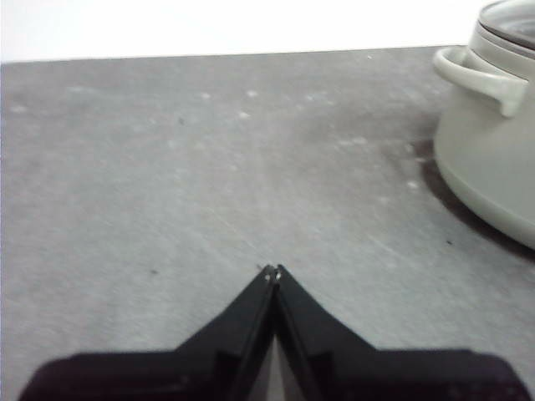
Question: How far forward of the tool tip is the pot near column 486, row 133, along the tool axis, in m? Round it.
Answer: 0.14 m

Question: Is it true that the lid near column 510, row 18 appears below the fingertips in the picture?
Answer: no

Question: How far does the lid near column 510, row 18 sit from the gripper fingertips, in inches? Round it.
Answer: 12 in

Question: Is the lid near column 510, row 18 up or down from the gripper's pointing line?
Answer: up

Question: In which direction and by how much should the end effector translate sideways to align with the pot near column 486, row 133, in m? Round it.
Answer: 0.14 m to the right

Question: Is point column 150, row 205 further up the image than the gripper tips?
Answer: yes

